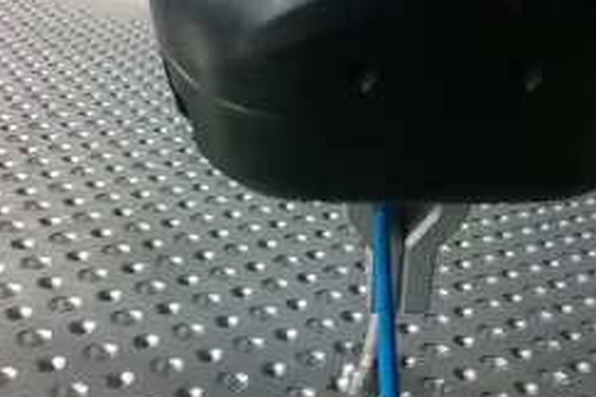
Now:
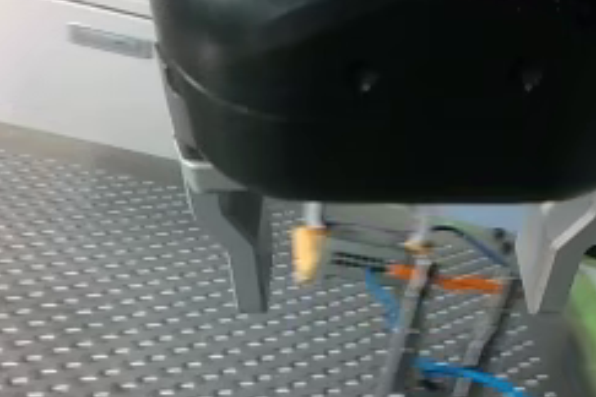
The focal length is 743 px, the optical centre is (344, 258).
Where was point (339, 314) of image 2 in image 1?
hidden
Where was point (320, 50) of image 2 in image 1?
on the gripper
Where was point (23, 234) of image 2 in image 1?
[73, 59]
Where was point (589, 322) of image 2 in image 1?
out of view
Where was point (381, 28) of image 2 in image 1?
on the gripper
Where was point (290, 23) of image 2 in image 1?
on the gripper
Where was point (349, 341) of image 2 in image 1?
hidden
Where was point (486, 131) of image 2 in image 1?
on the gripper
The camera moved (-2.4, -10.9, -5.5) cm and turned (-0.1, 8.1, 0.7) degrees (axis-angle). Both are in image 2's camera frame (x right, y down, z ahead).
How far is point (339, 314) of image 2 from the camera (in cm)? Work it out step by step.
Match in image 1: hidden, so can't triangulate
Estimated depth ≈ 50.3 cm
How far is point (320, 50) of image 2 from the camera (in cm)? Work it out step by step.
Match in image 1: it moves with the camera, so can't triangulate
Estimated depth ≈ 7.6 cm
